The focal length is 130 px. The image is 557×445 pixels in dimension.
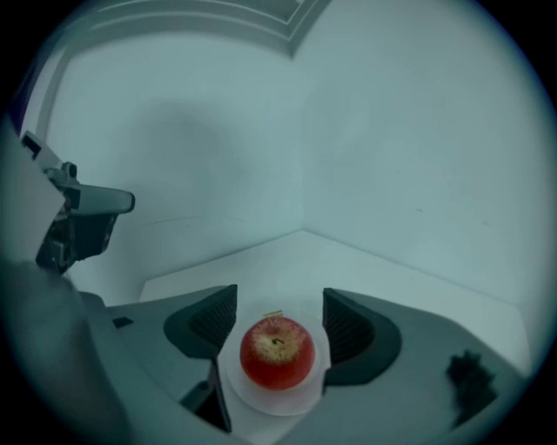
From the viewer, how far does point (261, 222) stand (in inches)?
19.21

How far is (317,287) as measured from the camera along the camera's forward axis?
262 millimetres

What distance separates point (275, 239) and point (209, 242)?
242 mm

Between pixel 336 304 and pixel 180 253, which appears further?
pixel 180 253

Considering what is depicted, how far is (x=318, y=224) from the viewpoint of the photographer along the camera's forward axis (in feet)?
1.694

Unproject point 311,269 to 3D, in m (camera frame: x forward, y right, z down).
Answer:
(0.320, 0.081, 0.124)

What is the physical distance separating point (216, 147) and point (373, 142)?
0.454 m

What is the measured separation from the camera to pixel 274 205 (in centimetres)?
50.4

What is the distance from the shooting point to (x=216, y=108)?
1.023 ft

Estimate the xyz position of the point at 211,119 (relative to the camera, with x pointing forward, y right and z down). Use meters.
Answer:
(0.315, -0.209, -0.313)

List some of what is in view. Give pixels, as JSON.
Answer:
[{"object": "red apple", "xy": [277, 350]}, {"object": "small white plate", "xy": [262, 402]}]

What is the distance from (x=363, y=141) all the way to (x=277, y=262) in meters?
0.428

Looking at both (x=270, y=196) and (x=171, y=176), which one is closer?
(x=171, y=176)

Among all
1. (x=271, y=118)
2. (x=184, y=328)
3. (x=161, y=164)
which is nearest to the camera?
(x=184, y=328)

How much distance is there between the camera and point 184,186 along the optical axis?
323 mm

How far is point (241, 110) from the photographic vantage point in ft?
1.166

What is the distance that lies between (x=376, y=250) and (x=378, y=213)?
0.113m

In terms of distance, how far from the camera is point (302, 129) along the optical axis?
0.473 m
